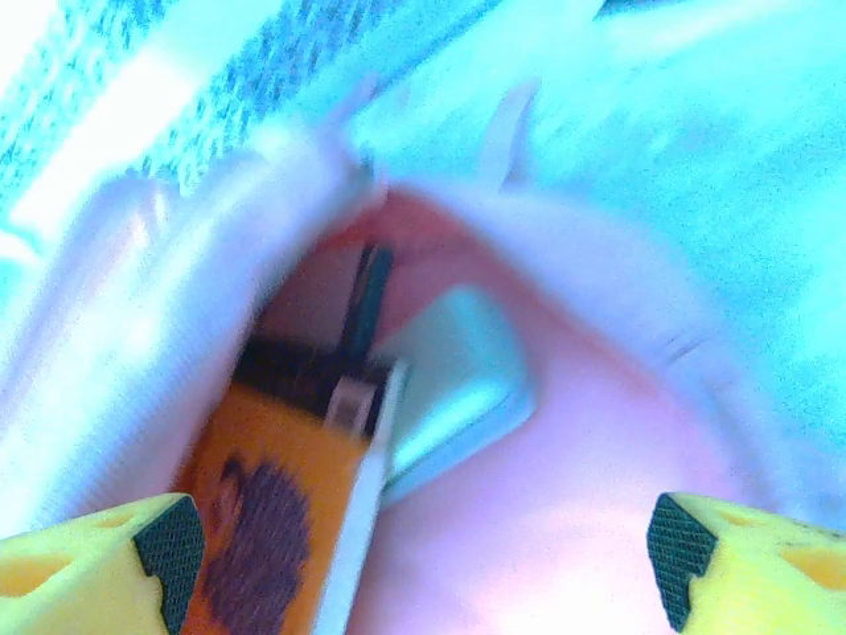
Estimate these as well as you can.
[request] Is 'go left' good advice for getting the gripper to the orange book at (x=265, y=529), judging by the camera view?
[reply] yes
[request] To bring the orange book at (x=265, y=529) within the gripper's grasp, should the gripper travel toward the camera image's left side?
[reply] yes
